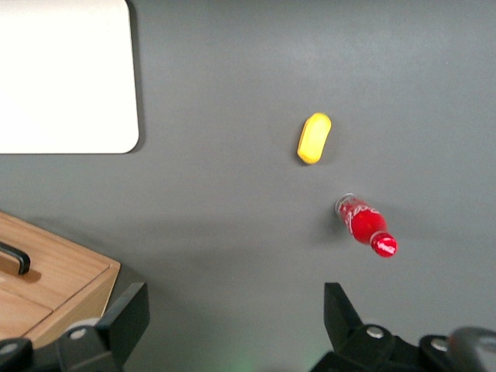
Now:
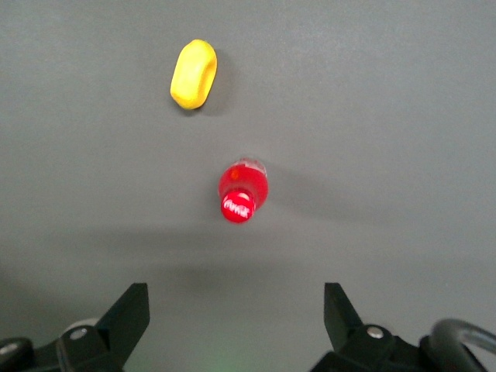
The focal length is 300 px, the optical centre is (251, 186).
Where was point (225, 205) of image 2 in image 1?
[379, 246]
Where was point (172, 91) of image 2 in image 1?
[300, 152]
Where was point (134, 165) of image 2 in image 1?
[263, 204]
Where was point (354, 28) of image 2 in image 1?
[434, 94]
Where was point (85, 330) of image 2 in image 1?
on the gripper
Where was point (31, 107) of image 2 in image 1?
[187, 165]
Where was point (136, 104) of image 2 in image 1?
[266, 159]
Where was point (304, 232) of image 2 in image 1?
hidden
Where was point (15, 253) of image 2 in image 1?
[172, 271]
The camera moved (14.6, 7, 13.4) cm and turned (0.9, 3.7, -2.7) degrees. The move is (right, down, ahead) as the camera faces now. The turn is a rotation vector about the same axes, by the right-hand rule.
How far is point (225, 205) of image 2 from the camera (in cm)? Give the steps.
In image 1: (379, 246)
Lens distortion: small
With the camera's turn undone = (379, 246) rotated by (-0.9, -3.7, 2.7) degrees = (354, 255)
Shift in x = 354 - 225 = 129 px
Pixels from centre = 354 - 251 = 103 px
Depth = (focal length · move right - pixels from centre · move ahead) / shift = (300 · 14.6 - 103 · 13.4) / 129 = (4380 - 1380.2) / 129 = 2999.8 / 129 = 23.3 cm
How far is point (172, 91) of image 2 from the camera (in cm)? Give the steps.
In image 1: (300, 152)
Lens distortion: small
With the camera's turn undone = (300, 152) rotated by (-0.9, -3.7, 2.7) degrees = (282, 159)
Shift in x = 282 - 172 = 110 px
Pixels from centre = 282 - 251 = 31 px
Depth = (focal length · move right - pixels from centre · move ahead) / shift = (300 · 14.6 - 31 · 13.4) / 110 = (4380 - 415.4) / 110 = 3964.6 / 110 = 36.0 cm
